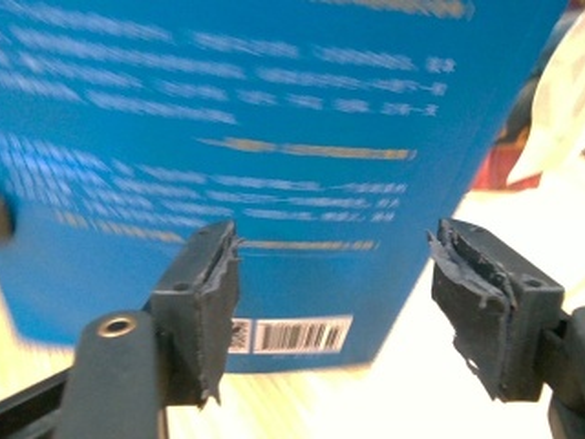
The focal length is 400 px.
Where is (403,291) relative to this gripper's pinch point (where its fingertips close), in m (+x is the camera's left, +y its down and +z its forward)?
(-0.032, 0.022, 0.045)

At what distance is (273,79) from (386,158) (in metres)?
0.04

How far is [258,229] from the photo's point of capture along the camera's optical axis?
0.14 meters

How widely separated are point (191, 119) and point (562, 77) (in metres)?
0.31

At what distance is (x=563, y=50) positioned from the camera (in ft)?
0.92

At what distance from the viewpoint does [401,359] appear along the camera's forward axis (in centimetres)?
20.2

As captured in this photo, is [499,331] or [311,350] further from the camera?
[311,350]

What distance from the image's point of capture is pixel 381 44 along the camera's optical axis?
0.329 ft

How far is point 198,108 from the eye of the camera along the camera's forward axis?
111mm

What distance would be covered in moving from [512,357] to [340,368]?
133 mm

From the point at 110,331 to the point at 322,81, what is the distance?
0.08m

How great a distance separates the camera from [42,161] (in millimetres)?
120

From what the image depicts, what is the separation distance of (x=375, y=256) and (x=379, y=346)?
5.7cm

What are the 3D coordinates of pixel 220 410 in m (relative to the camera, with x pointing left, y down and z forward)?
(0.031, 0.084, 0.174)

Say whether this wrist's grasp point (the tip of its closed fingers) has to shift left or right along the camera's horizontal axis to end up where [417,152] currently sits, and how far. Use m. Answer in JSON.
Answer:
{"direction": "right", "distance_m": 0.026}

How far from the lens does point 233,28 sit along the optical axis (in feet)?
0.32

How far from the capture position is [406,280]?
0.15 meters

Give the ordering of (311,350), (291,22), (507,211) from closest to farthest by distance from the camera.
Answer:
(291,22) < (311,350) < (507,211)

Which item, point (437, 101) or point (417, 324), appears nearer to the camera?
point (437, 101)

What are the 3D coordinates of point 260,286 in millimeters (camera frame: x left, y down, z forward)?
(12, 25, 151)

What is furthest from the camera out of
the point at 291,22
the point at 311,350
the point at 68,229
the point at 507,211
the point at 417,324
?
the point at 507,211

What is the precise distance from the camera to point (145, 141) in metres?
0.12

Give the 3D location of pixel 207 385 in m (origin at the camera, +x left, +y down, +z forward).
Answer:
(0.016, 0.031, 0.074)

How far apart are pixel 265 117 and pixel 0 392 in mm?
164

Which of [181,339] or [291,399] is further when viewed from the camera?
[291,399]

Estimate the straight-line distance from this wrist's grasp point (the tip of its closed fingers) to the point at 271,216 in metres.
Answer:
0.03

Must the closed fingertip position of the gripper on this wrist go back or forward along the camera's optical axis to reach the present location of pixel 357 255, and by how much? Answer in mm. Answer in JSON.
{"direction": "forward", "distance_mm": 32}
